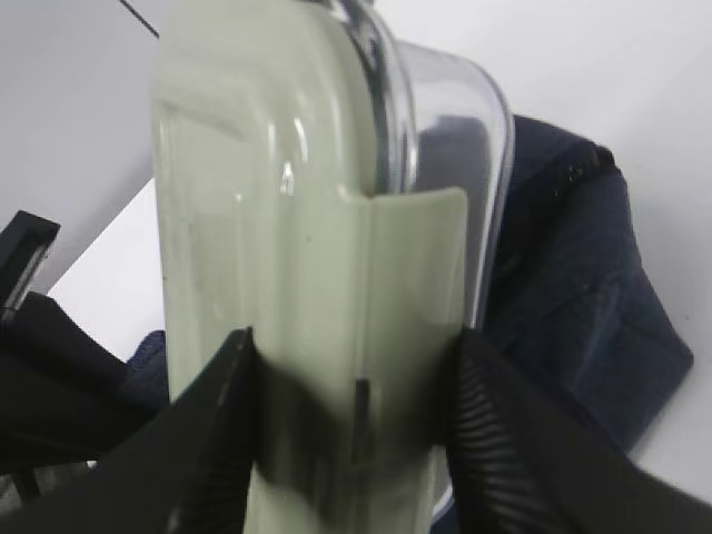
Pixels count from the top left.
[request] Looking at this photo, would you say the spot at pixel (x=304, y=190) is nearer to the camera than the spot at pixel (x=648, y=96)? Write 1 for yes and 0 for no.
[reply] 1
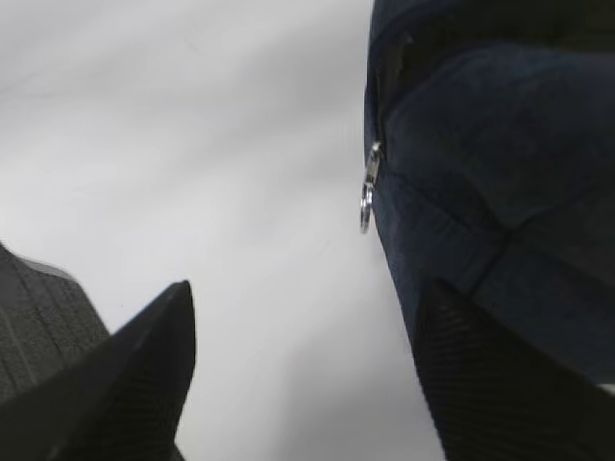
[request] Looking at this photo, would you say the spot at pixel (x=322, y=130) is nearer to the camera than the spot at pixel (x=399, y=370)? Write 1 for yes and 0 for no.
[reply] 0
